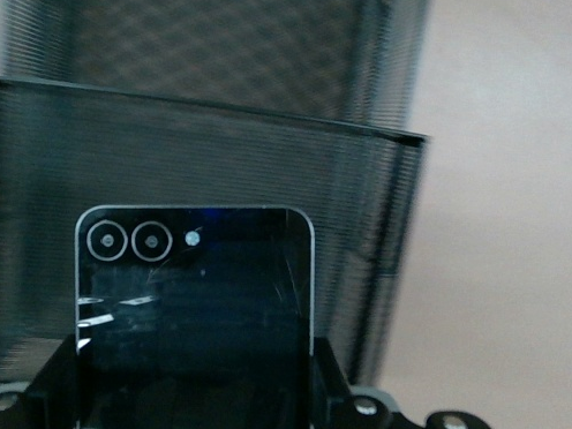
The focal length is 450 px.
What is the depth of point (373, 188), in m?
0.30
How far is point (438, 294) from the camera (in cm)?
43.5
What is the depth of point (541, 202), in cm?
42.5
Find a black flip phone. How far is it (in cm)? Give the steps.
Pixel: (196, 294)
Opposite edges: (77, 336), (311, 336)
Apparent size = 311 - 77 = 234 px
Real size ≈ 7.4 cm
Distance = focal length × real size / apparent size = 450 × 7.4 / 234 = 14.2 cm
